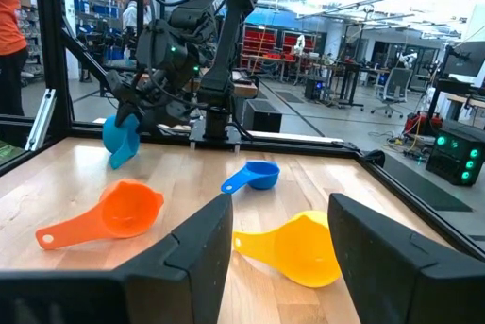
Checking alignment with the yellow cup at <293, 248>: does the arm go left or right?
right
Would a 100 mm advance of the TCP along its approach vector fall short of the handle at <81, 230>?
yep
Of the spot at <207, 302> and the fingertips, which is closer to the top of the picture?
the fingertips
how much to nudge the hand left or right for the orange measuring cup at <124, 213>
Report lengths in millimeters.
177 to the left
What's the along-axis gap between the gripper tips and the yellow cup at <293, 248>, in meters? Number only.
0.196
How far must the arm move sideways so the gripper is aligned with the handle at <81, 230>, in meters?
0.215 to the left
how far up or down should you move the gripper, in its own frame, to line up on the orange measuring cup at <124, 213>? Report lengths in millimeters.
146 down
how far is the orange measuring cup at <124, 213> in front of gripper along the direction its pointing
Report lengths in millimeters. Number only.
246
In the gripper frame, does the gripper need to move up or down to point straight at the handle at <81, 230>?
down
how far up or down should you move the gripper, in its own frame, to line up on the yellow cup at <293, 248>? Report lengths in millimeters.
162 down
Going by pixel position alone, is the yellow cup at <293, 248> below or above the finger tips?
below
